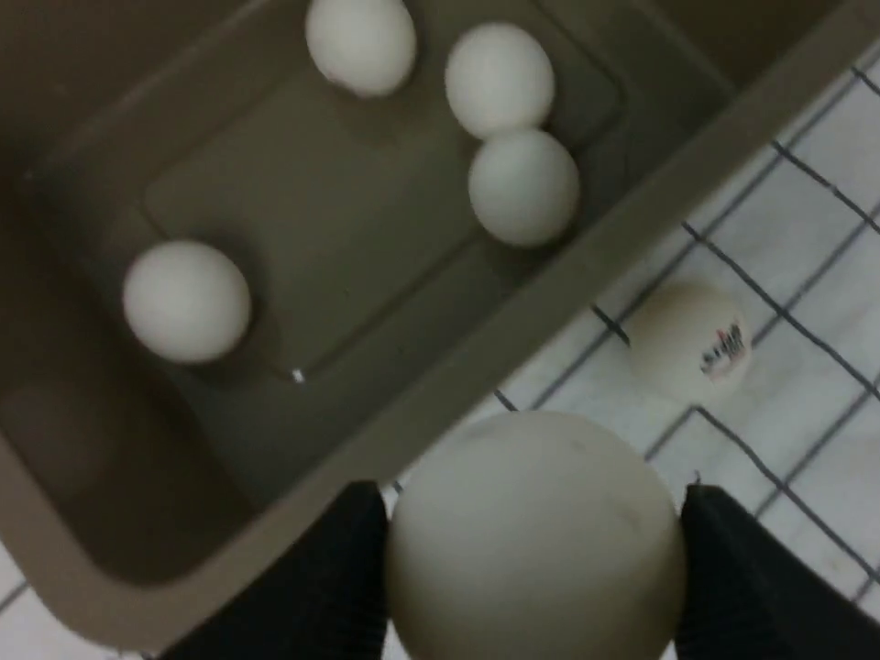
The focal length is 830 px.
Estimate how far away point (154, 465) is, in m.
0.255
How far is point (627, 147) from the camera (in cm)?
31.8
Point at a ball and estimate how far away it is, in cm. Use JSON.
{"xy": [538, 562], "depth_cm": 9.4}
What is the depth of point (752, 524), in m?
0.103
